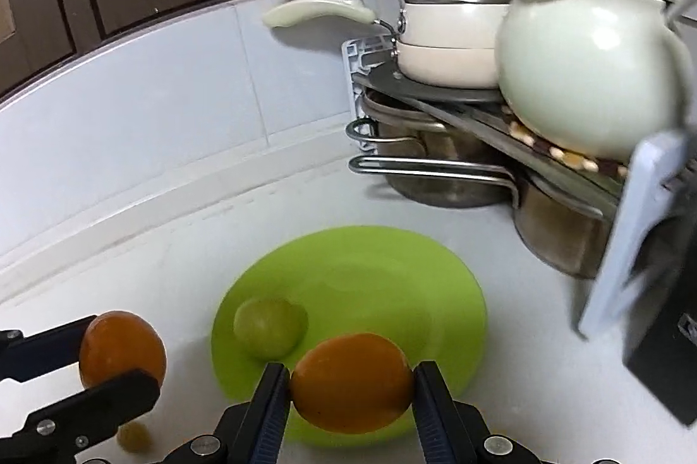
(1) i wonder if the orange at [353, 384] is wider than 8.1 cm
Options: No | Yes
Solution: No
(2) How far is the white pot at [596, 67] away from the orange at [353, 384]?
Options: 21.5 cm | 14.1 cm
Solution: 21.5 cm
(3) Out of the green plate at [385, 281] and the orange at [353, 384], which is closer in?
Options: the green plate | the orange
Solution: the orange
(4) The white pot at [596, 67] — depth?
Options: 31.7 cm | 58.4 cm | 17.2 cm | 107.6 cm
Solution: 17.2 cm
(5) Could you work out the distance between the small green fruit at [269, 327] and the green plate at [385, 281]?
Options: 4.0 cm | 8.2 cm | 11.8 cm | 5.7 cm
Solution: 11.8 cm
